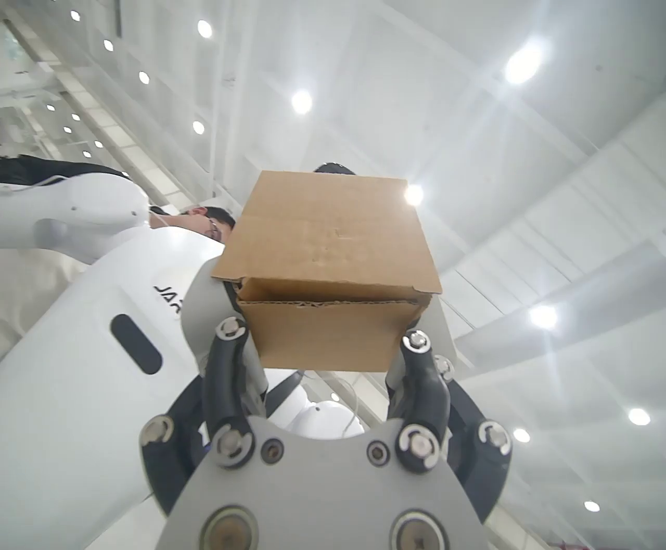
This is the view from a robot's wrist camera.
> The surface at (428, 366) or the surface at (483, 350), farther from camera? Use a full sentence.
In this photo, of the surface at (428, 366) and the surface at (483, 350), the more distant one is the surface at (483, 350).
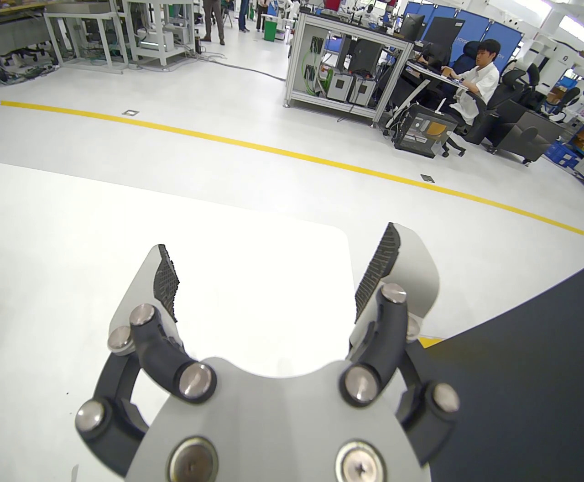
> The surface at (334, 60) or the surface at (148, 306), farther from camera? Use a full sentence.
In this photo, of the surface at (334, 60) and the surface at (148, 306), the more distant one is the surface at (334, 60).
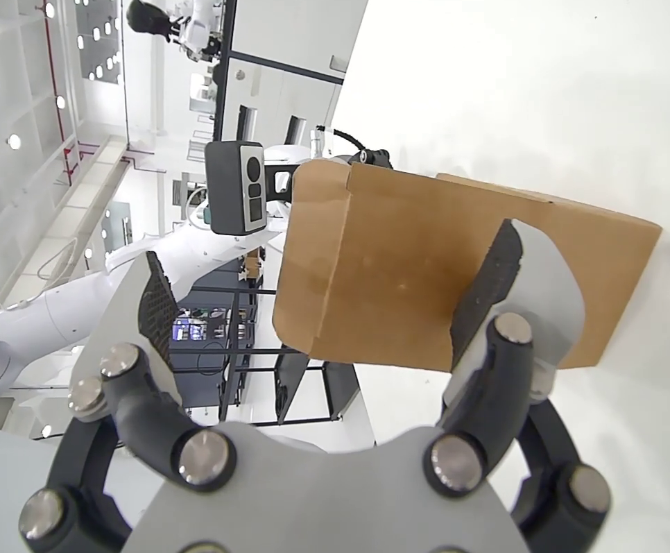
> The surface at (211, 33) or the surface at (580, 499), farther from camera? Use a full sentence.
In this photo, of the surface at (211, 33) and the surface at (580, 499), the more distant one is the surface at (211, 33).
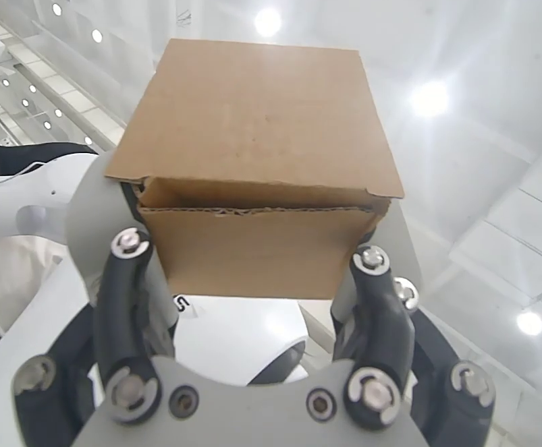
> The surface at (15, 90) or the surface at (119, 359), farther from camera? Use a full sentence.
In this photo, of the surface at (15, 90) and the surface at (119, 359), the more distant one is the surface at (15, 90).
